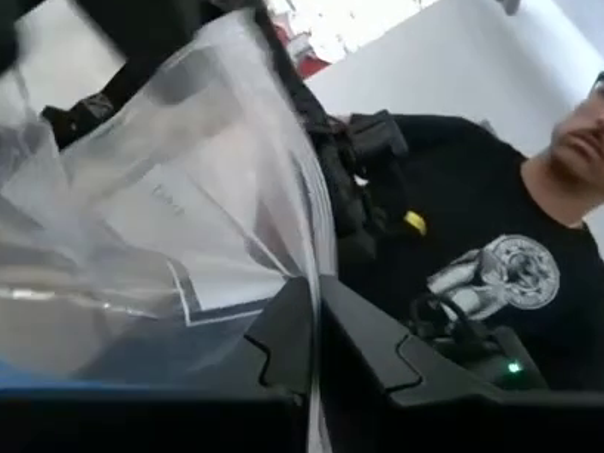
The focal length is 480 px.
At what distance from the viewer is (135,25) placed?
10.7cm

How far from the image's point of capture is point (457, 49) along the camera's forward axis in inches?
117.06

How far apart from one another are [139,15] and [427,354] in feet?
0.308

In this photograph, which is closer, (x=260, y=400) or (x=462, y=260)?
(x=260, y=400)

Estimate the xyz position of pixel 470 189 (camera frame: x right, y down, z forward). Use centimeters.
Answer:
(21.3, -4.7, 62.3)

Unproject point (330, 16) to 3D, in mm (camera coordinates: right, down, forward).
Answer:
(194, -1491, 3375)

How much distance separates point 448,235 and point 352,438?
553 millimetres

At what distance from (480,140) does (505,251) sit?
0.565 feet

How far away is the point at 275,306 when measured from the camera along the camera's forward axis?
0.282ft

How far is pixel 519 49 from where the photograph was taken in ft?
9.390

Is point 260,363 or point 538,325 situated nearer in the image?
point 260,363

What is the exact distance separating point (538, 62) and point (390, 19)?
100.6cm

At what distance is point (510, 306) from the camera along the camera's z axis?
55.0 cm

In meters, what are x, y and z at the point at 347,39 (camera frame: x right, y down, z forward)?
(0.313, -1.309, 3.327)

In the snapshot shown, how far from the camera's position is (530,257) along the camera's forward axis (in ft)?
1.876

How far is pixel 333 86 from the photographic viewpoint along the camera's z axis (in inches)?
122.49

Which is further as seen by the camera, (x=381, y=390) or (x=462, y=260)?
(x=462, y=260)

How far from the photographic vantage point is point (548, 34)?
9.263 feet

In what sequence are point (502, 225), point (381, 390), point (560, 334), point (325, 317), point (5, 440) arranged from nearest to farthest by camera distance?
1. point (5, 440)
2. point (381, 390)
3. point (325, 317)
4. point (560, 334)
5. point (502, 225)

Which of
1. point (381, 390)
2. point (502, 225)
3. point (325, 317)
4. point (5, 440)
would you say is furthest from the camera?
point (502, 225)

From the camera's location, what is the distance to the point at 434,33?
3.041m

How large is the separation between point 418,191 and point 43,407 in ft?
2.047

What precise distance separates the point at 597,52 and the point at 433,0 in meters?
1.052
